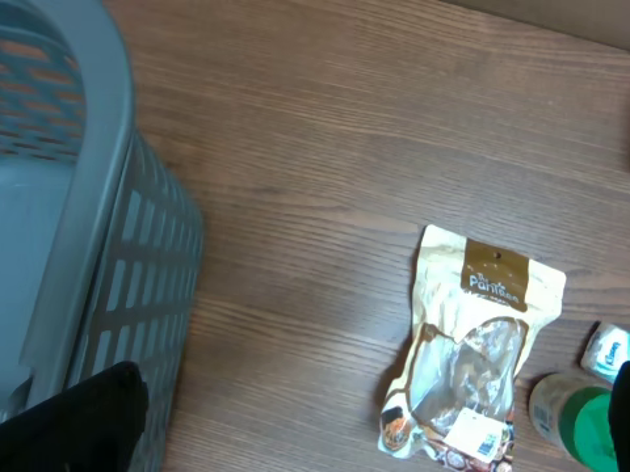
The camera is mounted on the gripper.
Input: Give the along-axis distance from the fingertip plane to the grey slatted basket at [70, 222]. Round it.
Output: The forward offset of the grey slatted basket at [70, 222] from the gripper's fingertips along the gripper's pointing direction is 7 cm.
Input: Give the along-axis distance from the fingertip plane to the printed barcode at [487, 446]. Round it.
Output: The forward offset of the printed barcode at [487, 446] from the gripper's fingertips along the gripper's pointing direction is 19 cm.
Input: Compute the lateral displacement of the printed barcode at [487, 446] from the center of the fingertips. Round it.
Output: With respect to the gripper tips, the lateral displacement of the printed barcode at [487, 446] is 12 cm to the right.
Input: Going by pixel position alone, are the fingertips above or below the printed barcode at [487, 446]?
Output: In the photo, the fingertips are above the printed barcode at [487, 446].
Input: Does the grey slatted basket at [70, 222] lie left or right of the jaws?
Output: To grasp the grey slatted basket at [70, 222], the jaws have to slide left.
